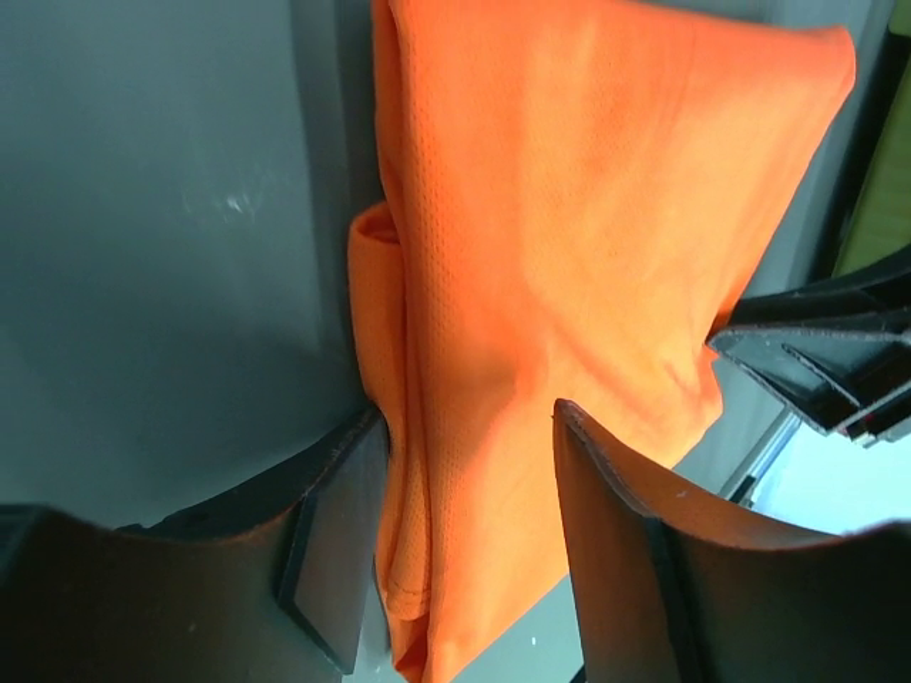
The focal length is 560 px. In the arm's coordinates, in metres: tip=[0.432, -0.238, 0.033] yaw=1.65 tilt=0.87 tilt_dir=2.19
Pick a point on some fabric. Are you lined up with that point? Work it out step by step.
Fabric: at (592, 160)
Where the gripper would land if lowered vertically: (466, 413)
Gap right in the image ≈ 0.044 m
Gap up in the image ≈ 0.062 m
Image right, in the arm's axes = (cos(yaw), sin(yaw)) = (cos(1.65), sin(1.65)) = (-0.079, 0.997)
Image up, in the arm's axes = (-sin(yaw), cos(yaw)) = (-0.997, -0.079)
Move = gap right * image right + gap up * image up = 0.044 * (-0.079, 0.997) + 0.062 * (-0.997, -0.079) = (-0.065, 0.039) m
Target = tip + move = (0.432, -0.238) + (-0.065, 0.039) = (0.367, -0.199) m
Distance to move = sqrt((-0.065)^2 + 0.039^2) = 0.076 m
Lined up (within 0.02 m)? 0.076 >= 0.02, so no
